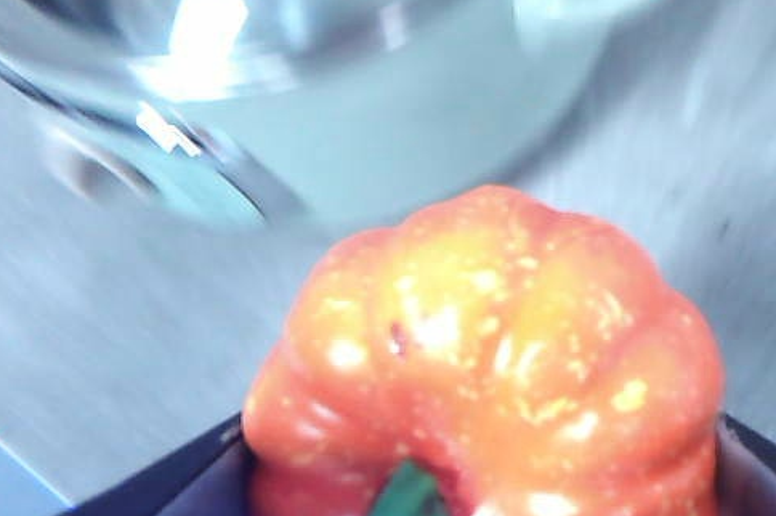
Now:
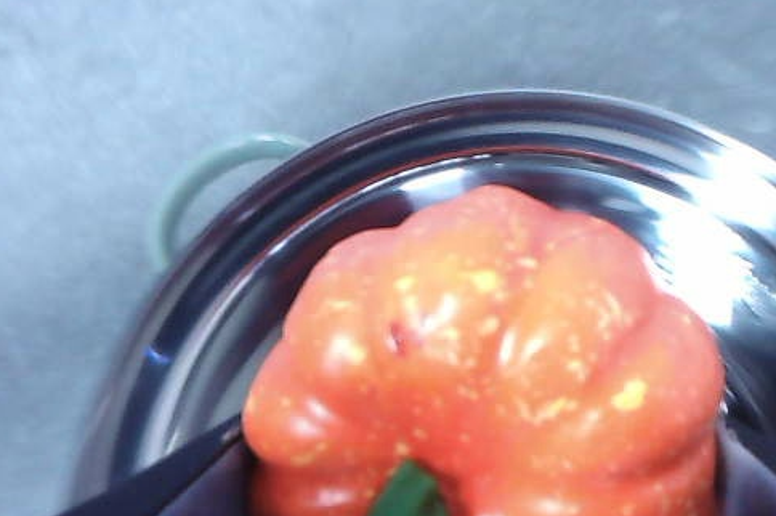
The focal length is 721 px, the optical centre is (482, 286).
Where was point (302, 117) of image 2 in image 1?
out of view
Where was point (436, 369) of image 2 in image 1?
moved
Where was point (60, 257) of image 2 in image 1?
out of view
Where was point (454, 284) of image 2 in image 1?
moved
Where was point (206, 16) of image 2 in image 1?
out of view
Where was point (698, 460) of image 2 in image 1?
moved
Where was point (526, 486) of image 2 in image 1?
moved
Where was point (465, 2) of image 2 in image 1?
out of view
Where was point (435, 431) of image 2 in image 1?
moved
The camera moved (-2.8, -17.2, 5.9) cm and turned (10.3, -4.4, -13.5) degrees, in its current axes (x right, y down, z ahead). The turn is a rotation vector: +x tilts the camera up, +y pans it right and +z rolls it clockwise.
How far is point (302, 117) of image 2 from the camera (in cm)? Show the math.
In image 1: out of view, so can't triangulate
Depth by eye ≈ 42.4 cm
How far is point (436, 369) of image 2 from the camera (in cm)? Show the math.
In image 1: it moved, so can't triangulate
Depth by eye ≈ 10.5 cm
